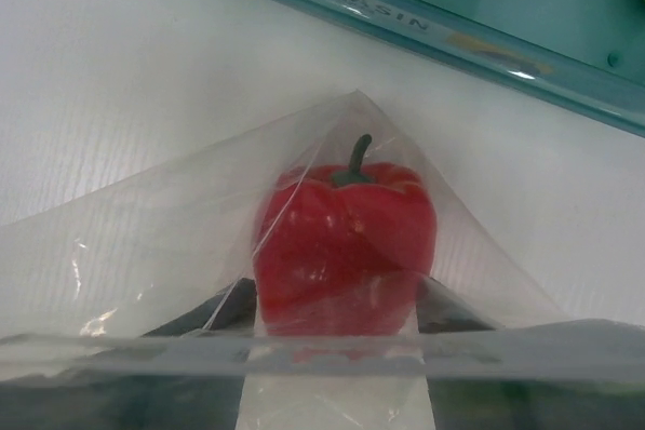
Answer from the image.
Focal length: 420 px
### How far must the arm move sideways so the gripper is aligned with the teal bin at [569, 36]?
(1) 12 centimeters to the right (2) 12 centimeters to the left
(1) 12 centimeters to the right

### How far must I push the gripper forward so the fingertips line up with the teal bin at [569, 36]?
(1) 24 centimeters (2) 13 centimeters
(2) 13 centimeters

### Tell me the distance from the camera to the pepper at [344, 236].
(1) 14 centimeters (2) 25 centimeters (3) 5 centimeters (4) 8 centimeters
(1) 14 centimeters

